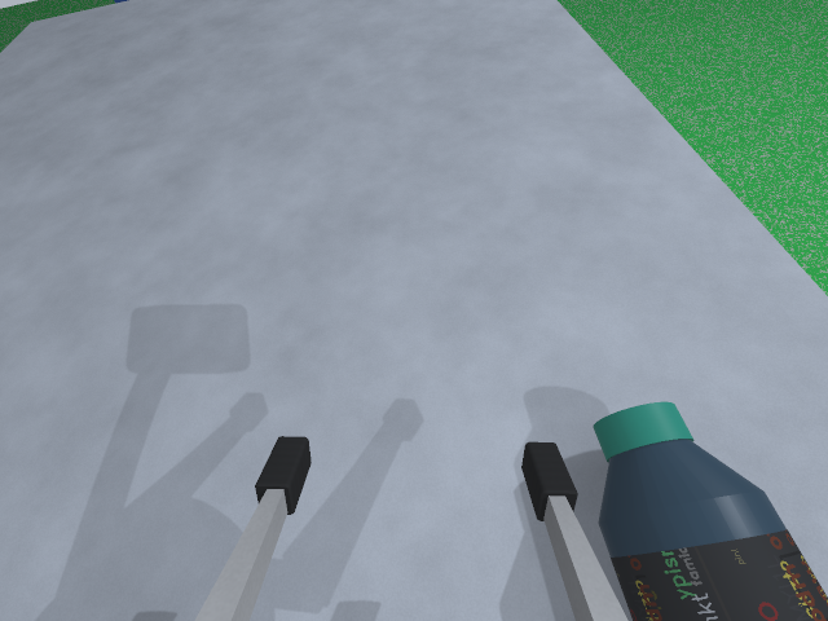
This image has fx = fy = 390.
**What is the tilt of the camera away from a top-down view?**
34°

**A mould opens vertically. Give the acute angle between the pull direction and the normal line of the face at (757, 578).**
1°

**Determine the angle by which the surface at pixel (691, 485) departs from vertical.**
58°

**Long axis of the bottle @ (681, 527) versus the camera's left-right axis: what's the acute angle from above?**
82°

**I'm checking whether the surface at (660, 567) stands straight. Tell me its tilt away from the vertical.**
43°

